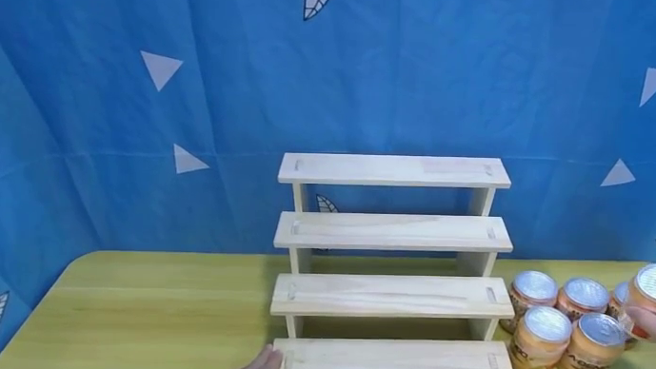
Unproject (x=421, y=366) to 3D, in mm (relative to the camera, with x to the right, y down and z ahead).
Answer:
(113, 246, 537)

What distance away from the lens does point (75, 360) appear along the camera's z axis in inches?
25.03

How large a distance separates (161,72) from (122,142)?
0.441 feet

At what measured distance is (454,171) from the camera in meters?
0.607

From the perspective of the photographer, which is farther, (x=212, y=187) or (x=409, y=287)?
(x=212, y=187)

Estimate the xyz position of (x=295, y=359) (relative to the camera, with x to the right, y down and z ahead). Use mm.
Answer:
(-40, 237, 553)

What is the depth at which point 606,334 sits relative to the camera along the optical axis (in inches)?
20.81

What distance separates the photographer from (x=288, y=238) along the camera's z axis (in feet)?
1.887

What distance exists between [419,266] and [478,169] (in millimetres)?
229

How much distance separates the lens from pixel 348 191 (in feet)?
2.363

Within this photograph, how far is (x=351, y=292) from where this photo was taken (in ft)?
1.884

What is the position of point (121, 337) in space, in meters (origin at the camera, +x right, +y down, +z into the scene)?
(-0.288, 0.240, 0.663)

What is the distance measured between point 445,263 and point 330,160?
281 millimetres

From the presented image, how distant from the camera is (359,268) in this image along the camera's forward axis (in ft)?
2.457

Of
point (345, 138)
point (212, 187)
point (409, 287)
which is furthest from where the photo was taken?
point (212, 187)

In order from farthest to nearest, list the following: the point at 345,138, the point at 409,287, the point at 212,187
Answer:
the point at 212,187
the point at 345,138
the point at 409,287

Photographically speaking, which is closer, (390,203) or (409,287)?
(409,287)

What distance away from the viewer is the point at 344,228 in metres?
0.595

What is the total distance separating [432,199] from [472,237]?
146mm

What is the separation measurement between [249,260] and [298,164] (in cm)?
25.6

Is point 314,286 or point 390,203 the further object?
point 390,203

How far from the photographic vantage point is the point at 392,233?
585 mm

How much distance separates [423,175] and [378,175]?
0.060 meters
